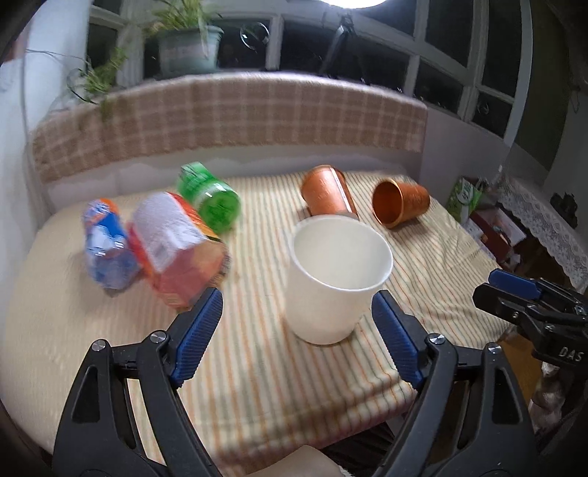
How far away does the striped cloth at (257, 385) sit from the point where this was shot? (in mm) About 151 millimetres
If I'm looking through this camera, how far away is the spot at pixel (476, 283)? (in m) About 0.249 metres
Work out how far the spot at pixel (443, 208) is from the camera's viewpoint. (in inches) About 16.0 inches
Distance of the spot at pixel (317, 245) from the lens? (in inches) About 7.2 inches
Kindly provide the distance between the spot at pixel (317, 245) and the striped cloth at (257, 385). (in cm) About 12.8 centimetres
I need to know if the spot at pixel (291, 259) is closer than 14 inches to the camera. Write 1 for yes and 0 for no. 1
